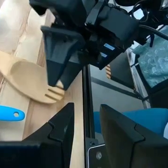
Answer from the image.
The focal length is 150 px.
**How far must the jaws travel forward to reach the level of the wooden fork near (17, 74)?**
5 in

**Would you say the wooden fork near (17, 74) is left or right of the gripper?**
left

